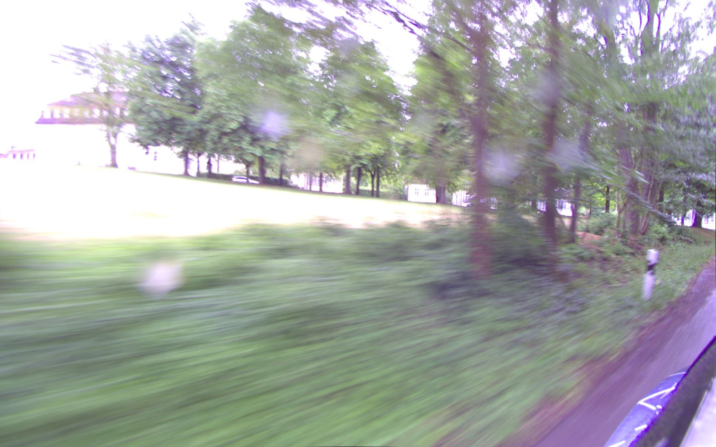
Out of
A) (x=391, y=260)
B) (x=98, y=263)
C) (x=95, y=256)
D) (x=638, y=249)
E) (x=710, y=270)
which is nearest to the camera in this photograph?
(x=98, y=263)

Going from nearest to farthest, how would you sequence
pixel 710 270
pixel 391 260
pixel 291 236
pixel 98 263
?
pixel 98 263, pixel 291 236, pixel 391 260, pixel 710 270

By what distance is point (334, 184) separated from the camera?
225 feet

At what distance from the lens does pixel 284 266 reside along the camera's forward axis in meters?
4.52

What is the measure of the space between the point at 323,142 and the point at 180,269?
203 inches

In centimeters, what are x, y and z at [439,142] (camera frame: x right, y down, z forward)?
(296, -253, 1267)

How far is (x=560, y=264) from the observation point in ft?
25.5

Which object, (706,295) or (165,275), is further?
(706,295)

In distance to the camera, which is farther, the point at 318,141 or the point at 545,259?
the point at 318,141

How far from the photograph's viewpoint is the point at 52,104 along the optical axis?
5.48 metres

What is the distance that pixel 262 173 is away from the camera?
1517 inches

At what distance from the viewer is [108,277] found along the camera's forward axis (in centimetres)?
334

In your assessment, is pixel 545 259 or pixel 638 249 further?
pixel 638 249

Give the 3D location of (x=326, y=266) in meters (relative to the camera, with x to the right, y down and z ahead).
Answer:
(-0.37, 0.64, 5.16)

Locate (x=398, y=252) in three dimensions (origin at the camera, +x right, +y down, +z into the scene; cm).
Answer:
(80, 57, 654)

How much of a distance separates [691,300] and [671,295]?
689 millimetres

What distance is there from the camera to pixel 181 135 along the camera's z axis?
3698 centimetres

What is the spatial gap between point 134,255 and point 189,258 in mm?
690

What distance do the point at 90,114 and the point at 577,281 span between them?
9.30 m

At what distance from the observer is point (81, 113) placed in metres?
5.16

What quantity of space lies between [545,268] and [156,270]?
709 centimetres

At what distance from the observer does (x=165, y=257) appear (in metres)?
3.96

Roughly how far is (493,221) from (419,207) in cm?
1757
